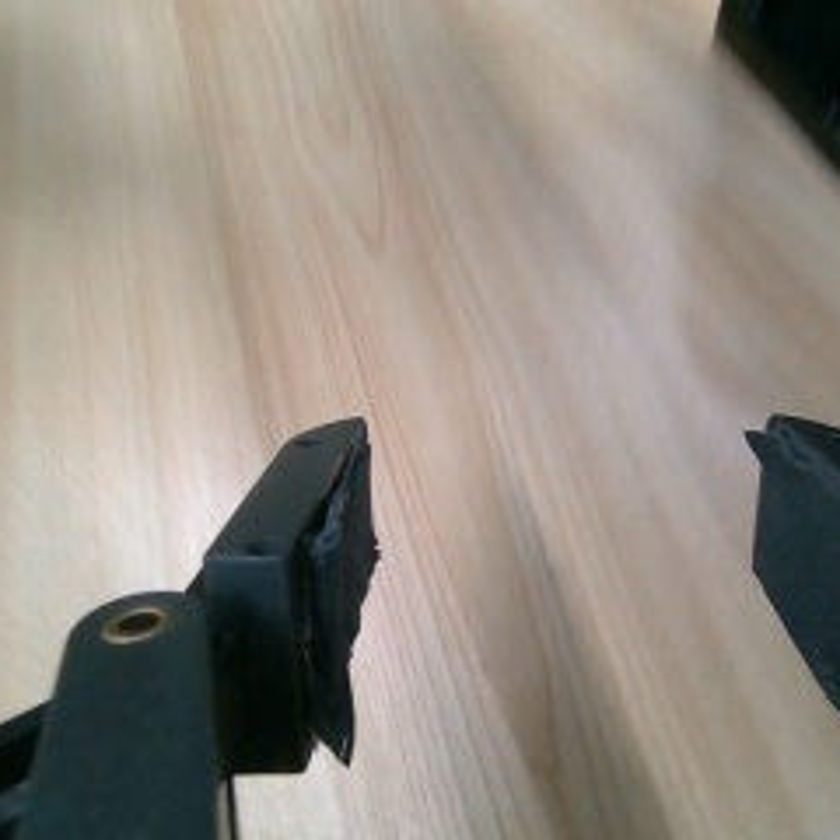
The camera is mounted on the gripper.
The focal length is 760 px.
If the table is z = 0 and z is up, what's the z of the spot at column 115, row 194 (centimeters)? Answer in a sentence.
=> Its height is 0.0 cm.
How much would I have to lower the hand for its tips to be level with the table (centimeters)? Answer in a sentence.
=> The drop is 5.0 cm.
